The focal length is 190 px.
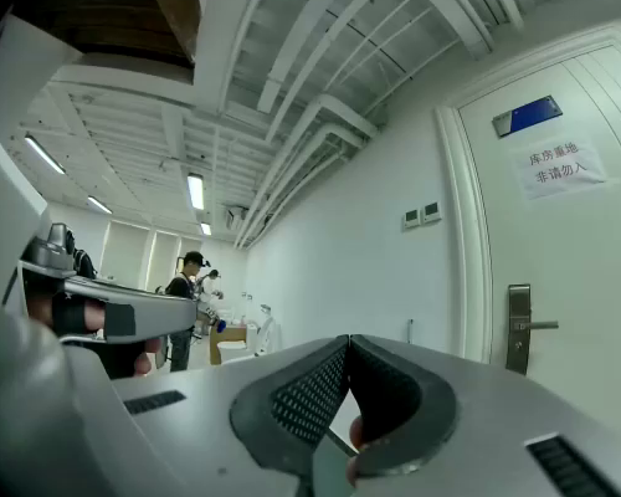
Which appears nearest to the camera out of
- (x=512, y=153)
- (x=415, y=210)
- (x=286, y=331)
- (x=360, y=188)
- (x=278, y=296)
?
(x=512, y=153)

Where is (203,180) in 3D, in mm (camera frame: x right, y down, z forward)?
(-1538, -926, 2469)

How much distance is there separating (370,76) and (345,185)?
3.051 ft

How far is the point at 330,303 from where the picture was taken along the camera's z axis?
4.707 ft

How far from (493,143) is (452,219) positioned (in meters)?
0.399

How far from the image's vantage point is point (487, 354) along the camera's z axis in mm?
439

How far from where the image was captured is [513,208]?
1.418 ft

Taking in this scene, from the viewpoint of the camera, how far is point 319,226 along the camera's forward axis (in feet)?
6.071

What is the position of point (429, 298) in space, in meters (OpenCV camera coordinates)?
(0.517, 0.231, 0.713)

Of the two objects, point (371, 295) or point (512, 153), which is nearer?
point (512, 153)

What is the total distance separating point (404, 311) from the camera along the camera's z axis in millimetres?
824

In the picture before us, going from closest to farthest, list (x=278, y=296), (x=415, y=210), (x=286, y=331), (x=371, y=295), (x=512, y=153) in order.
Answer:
(x=512, y=153) < (x=415, y=210) < (x=371, y=295) < (x=286, y=331) < (x=278, y=296)

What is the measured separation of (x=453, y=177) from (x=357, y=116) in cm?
85.8

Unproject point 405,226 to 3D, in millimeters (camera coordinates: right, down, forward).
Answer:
(492, -113, 888)

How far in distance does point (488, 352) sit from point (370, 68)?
6.085ft

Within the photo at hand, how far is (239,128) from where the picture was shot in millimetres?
1554

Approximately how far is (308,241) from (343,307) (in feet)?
3.027

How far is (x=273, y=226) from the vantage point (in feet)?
12.070

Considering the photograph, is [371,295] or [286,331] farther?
[286,331]

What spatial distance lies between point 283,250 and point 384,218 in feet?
6.307

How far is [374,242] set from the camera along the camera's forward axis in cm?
110.8

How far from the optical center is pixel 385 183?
1094mm
